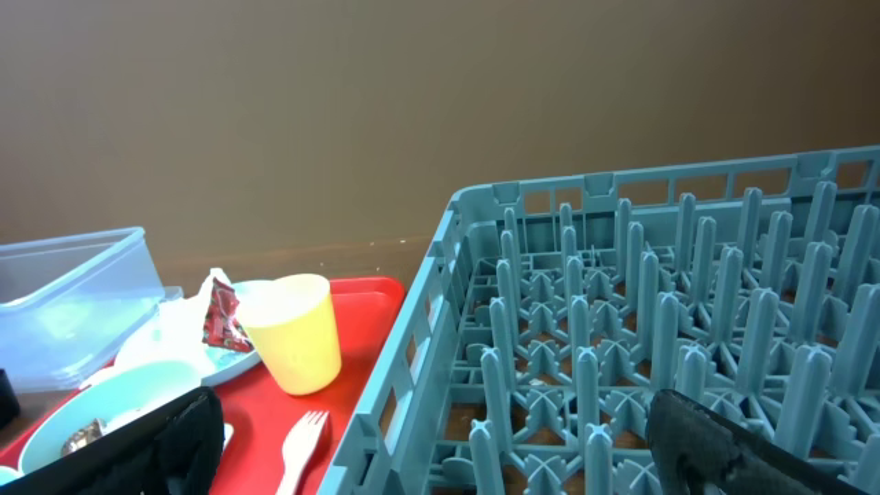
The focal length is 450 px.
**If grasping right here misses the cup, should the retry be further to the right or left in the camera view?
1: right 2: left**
2

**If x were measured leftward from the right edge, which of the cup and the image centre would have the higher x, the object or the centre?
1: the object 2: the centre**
1

